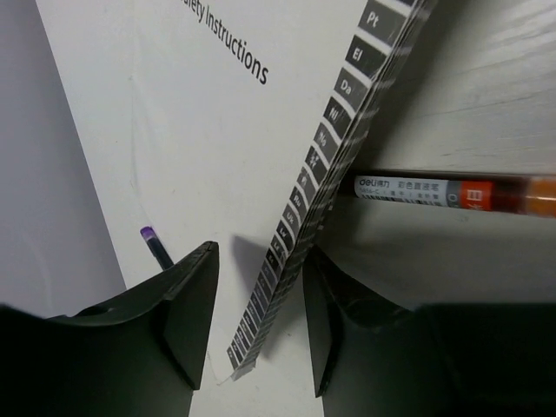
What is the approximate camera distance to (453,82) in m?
0.090

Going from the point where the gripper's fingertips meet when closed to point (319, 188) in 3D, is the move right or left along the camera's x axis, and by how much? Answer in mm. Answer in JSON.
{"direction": "right", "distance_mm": 19}

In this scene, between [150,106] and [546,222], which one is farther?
[150,106]

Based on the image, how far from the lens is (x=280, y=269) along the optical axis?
123 millimetres

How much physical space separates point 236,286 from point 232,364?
5.1 cm

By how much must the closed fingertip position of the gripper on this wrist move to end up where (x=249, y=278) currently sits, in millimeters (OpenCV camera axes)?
(-4, 13, 2)

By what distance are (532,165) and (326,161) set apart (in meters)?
0.050

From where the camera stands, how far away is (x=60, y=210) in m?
0.418

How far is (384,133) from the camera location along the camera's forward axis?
10.8 cm

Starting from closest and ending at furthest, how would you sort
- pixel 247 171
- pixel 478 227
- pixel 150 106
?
pixel 478 227
pixel 247 171
pixel 150 106

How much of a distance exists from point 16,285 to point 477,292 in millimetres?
464

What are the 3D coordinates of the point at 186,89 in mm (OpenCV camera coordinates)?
(-45, -65, 179)

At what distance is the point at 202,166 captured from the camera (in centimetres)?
18.1

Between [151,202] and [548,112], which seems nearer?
[548,112]

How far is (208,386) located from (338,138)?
29.2cm

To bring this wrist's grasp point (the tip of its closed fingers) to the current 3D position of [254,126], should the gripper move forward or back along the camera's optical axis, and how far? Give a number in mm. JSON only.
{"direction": "back", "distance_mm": 23}

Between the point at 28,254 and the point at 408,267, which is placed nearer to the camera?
the point at 408,267

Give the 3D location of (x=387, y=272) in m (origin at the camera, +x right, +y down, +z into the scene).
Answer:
(0.042, 0.022, 0.124)

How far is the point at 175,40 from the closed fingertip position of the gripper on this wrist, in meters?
0.117

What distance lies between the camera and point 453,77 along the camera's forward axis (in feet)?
0.295

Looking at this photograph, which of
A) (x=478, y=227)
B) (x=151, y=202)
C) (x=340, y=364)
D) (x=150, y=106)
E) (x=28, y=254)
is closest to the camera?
(x=340, y=364)

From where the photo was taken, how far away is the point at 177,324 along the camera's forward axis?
0.093 m

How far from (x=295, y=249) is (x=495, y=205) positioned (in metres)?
0.058

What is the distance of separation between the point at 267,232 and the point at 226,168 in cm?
4.2

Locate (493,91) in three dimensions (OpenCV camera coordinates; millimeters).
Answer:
(55, -30, 84)

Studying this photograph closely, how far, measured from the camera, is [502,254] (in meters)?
0.093

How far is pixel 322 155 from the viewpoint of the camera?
0.092 meters
